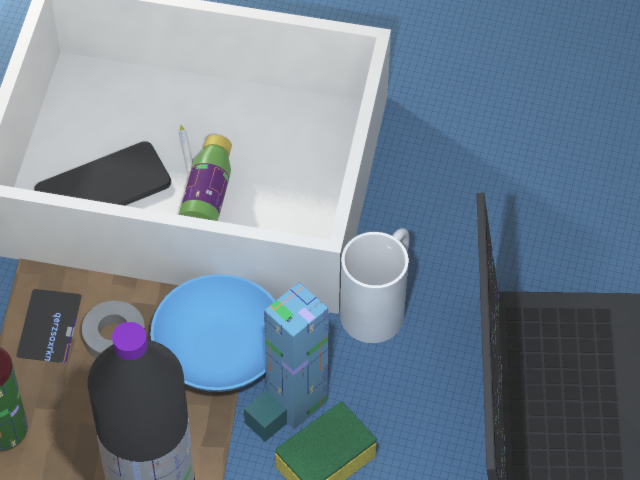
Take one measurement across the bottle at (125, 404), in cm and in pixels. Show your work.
Real size ≈ 8.6 cm
Opposite edges: (92, 408), (185, 398)
Size in pixels = √((185 - 92)² + (408 - 398)²) = 94 px
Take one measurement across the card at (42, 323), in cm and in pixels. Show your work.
Real size ≈ 5.3 cm
Opposite edges: (25, 320), (73, 331)
Size in pixels = √((73 - 25)² + (331 - 320)²) = 49 px
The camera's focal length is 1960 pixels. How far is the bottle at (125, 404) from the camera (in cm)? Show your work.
Distance from the camera = focal length · real size / size in pixels = 1960 · 8.6 / 94 = 179.3 cm
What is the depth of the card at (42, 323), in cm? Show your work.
Distance from the camera = focal length · real size / size in pixels = 1960 · 5.3 / 49 = 212.0 cm
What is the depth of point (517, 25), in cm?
232.9
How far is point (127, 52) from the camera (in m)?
2.274
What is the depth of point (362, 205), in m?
2.180
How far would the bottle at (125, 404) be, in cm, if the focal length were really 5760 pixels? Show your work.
Distance from the camera = focal length · real size / size in pixels = 5760 · 8.6 / 94 = 527.0 cm
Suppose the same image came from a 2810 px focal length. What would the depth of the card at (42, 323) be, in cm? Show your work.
Distance from the camera = focal length · real size / size in pixels = 2810 · 5.3 / 49 = 303.9 cm
